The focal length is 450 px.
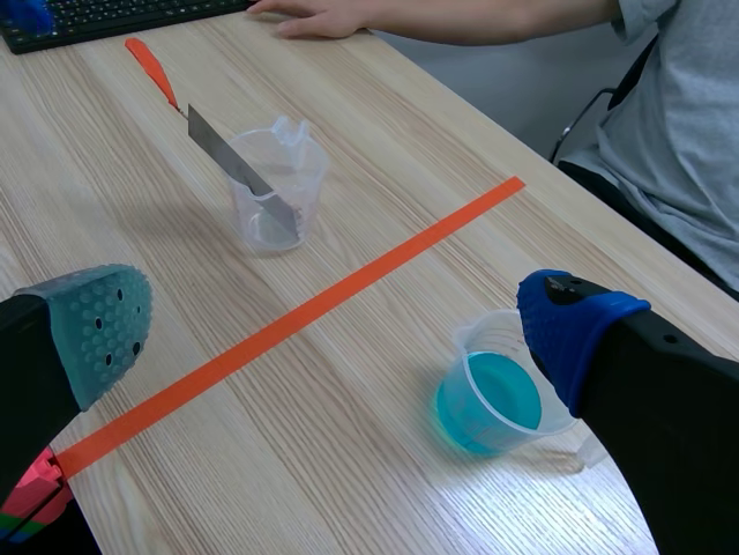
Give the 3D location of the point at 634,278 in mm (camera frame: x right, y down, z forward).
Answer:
(284, 3, 493)

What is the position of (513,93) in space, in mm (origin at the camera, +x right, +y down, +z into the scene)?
(302, -401, 992)

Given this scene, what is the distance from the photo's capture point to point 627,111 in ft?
2.614

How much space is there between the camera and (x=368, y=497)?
1.086 feet

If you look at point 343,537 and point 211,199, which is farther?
point 211,199

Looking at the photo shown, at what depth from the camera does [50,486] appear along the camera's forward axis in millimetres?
300

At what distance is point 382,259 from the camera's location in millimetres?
458

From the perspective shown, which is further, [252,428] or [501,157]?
[501,157]

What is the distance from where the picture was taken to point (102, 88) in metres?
0.545

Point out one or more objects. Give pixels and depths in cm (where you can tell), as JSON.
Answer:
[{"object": "blue beaker", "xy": [492, 400]}, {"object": "keyboard", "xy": [103, 13]}, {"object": "spatula", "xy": [232, 156], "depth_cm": 38.5}]

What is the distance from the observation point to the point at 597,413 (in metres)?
0.089

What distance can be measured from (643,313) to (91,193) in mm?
509

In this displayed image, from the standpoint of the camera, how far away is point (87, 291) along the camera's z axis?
0.291 ft

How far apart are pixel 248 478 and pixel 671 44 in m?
0.842

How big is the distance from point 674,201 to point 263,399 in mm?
698

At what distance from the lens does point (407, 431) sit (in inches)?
14.28

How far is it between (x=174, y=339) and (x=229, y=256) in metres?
0.095

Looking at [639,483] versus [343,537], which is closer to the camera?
[639,483]
